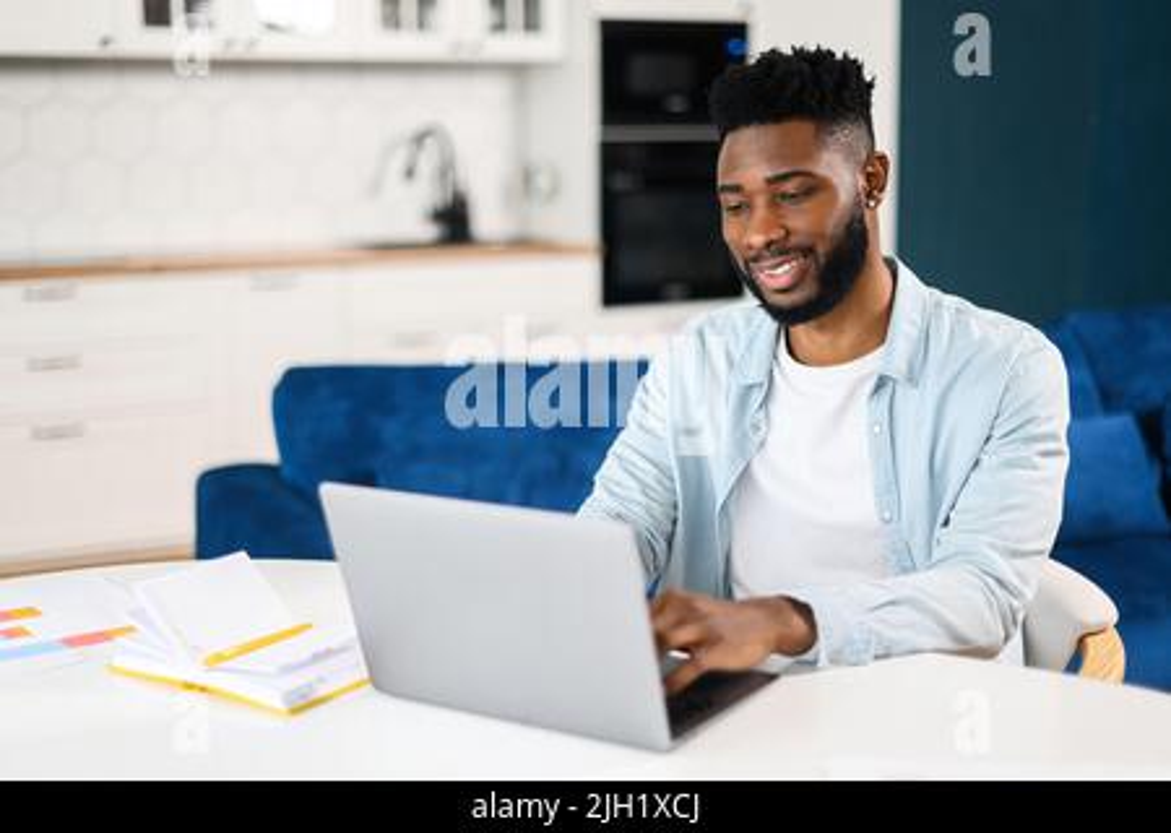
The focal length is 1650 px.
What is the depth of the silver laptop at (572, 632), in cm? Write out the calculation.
Edge pixels: (345, 589), (772, 674)
True size ≈ 35.5 cm
Size in pixels = √((772 − 345)² + (674 − 589)²) = 435 px
Depth = focal length × true size ÷ size in pixels = 1650 × 35.5 ÷ 435 = 134.7 cm
